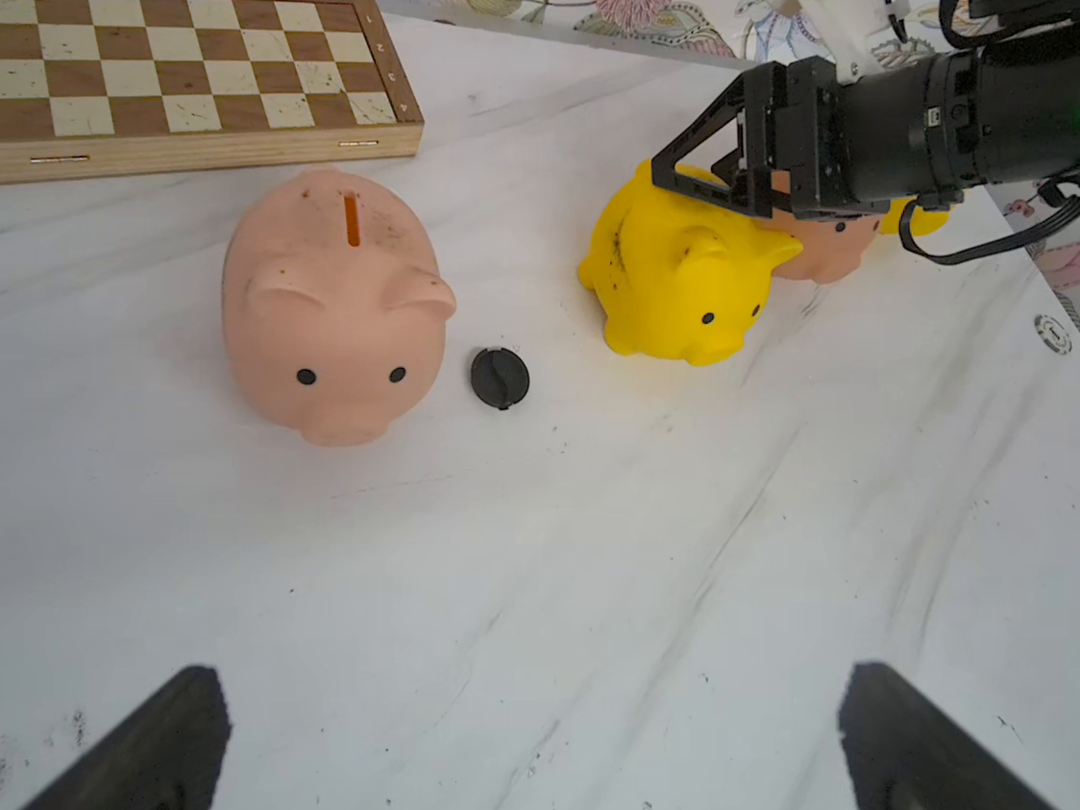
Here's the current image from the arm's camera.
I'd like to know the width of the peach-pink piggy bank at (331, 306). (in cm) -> Best guess: 9.8 cm.
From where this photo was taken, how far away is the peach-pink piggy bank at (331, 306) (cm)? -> Its depth is about 25.1 cm.
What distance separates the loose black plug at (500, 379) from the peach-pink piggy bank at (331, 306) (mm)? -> The distance is about 140 mm.
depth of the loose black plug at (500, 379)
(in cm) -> I'd estimate 37.4 cm.
